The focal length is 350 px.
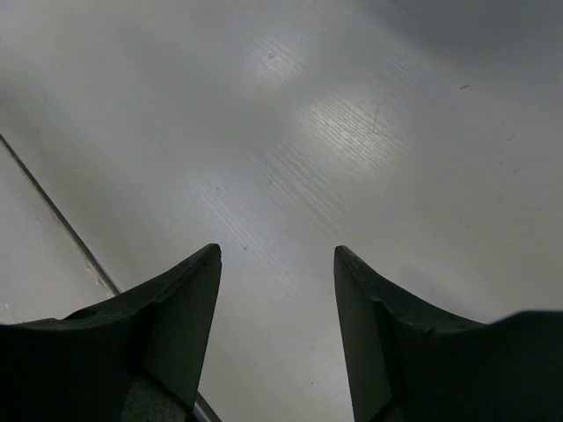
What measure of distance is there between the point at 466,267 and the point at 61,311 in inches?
16.26

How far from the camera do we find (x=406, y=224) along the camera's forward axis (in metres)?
0.251

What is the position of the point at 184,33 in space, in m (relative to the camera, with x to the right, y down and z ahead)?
(-0.099, -0.165, 0.323)

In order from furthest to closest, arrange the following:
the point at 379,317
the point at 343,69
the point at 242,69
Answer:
the point at 242,69
the point at 343,69
the point at 379,317

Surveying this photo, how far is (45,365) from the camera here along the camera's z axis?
49mm

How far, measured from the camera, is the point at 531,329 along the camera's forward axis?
33mm

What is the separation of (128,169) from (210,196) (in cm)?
10.3

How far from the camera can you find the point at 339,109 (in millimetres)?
269

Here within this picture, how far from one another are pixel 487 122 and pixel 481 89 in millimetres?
23

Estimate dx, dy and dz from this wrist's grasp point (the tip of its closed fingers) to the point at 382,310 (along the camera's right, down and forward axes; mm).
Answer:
(27, 4, -71)

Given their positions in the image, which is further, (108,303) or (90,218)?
(90,218)

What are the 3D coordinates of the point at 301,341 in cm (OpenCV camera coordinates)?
(1.0, 10.9, 28.3)

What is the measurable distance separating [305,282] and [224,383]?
0.126 meters

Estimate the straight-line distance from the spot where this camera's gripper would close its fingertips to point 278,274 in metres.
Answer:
0.145

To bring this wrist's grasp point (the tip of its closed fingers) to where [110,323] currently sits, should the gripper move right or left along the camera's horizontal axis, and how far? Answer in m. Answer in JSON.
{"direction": "left", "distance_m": 0.029}

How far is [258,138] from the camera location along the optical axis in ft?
0.969

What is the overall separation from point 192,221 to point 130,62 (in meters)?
0.177

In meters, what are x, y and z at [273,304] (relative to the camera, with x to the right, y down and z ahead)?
(-0.014, 0.081, 0.292)

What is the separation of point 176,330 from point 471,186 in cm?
21.6

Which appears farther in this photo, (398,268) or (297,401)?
(297,401)

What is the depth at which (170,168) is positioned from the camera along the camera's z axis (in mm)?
331

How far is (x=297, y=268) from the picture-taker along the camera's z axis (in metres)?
0.283

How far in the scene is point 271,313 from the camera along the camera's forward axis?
0.960 ft

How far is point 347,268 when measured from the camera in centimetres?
11.5

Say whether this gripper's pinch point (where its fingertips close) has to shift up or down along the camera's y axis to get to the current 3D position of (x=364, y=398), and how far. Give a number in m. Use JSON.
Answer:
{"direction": "down", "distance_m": 0.031}

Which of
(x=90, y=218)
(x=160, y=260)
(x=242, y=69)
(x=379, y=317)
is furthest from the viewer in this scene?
(x=90, y=218)
